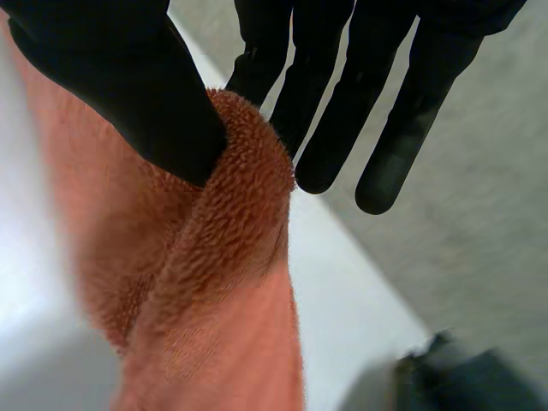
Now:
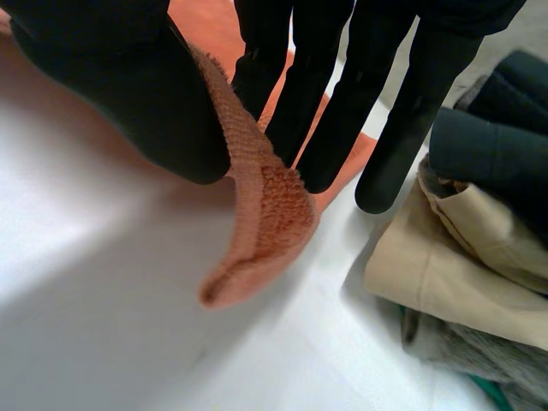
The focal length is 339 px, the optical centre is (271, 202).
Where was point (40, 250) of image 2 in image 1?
out of view
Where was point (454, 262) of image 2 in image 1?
out of view
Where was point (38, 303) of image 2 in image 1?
out of view
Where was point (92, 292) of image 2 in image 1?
out of view
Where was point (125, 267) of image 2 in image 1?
out of view
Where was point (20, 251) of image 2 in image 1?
out of view
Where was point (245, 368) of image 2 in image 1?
out of view
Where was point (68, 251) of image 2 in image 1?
out of view
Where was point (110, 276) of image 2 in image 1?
out of view
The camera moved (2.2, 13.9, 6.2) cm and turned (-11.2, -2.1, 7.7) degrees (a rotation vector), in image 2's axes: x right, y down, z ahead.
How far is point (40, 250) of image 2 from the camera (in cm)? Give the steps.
Match in image 1: out of view, so can't triangulate
Estimated depth ≈ 14.4 cm
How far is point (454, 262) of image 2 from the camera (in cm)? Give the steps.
Match in image 1: out of view, so can't triangulate
Estimated depth ≈ 20.6 cm
